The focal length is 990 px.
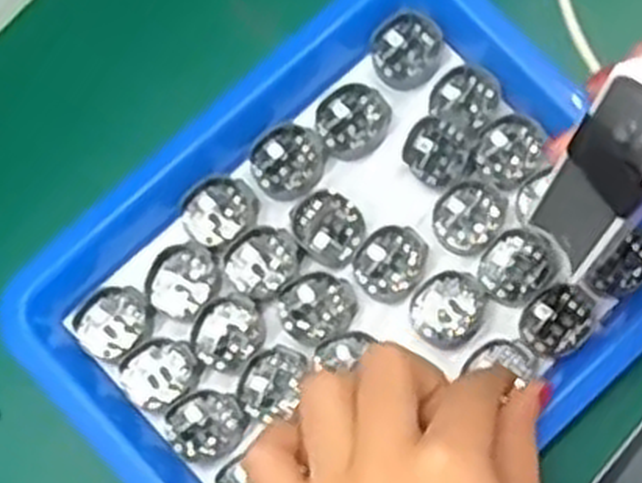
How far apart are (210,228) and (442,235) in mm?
88

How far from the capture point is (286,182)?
15.05 inches

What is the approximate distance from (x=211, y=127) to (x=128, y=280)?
71 mm

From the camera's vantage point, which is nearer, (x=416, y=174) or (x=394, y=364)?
(x=394, y=364)

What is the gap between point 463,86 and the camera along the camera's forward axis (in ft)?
1.264

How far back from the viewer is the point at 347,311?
37.0 centimetres

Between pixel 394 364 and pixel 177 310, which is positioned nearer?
pixel 394 364

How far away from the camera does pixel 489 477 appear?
0.283 m

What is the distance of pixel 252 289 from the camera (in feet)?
1.227

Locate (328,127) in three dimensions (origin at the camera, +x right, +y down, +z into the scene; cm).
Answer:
(0.3, -4.4, 38.5)

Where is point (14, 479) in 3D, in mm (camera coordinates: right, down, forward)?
(-116, 91, 383)

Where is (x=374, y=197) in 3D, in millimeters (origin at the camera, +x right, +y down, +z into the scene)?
(21, -17, 379)

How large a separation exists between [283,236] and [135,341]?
0.222 ft

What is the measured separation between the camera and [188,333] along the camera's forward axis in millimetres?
373

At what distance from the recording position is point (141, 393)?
1.210 ft

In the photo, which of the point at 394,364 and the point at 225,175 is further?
the point at 225,175

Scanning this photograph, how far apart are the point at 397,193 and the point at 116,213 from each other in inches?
4.31

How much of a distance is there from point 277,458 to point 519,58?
0.176 meters

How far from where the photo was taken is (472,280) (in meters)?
0.369

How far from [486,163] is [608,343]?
8.3 cm

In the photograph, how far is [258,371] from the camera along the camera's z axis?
0.368 metres
